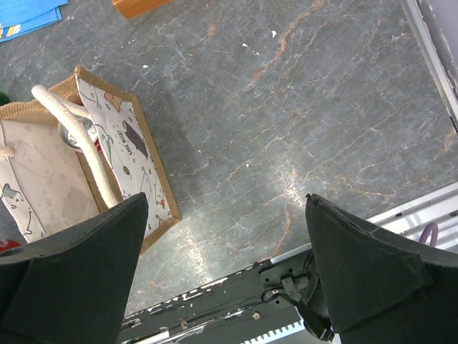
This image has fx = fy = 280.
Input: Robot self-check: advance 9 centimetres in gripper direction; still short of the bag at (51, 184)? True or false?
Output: true
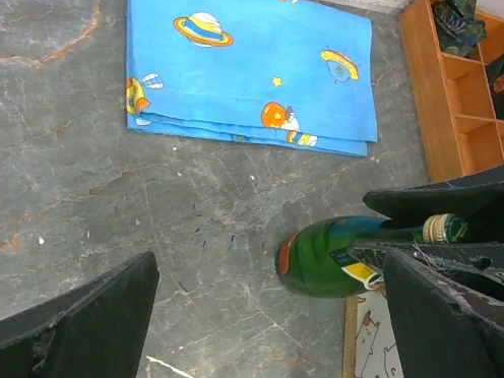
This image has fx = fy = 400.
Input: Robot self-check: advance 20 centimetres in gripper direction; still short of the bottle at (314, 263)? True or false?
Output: false
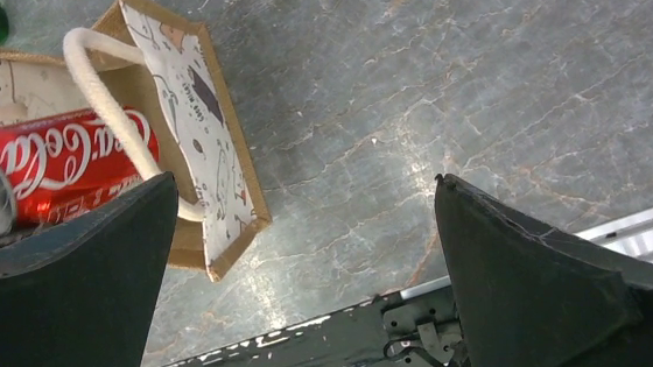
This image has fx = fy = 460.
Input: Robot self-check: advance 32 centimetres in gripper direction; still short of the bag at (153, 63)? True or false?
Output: false
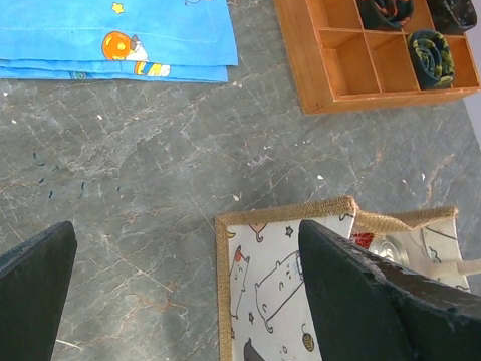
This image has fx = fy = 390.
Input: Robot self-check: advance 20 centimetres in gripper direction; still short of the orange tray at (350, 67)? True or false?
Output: true
